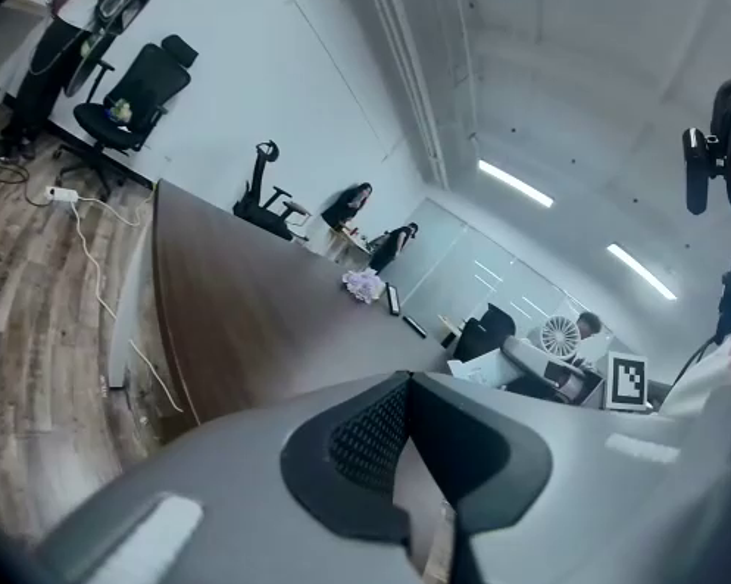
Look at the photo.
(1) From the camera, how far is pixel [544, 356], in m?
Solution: 0.21
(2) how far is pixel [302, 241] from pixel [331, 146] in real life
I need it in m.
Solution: 1.27
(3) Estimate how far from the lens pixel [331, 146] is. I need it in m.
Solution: 2.44
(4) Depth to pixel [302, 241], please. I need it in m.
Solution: 2.86
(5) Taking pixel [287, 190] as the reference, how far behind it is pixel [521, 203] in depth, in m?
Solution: 0.74
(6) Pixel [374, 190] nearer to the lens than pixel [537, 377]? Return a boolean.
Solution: False
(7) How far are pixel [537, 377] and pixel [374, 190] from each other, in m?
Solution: 3.65
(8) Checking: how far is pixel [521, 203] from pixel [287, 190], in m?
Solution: 3.92
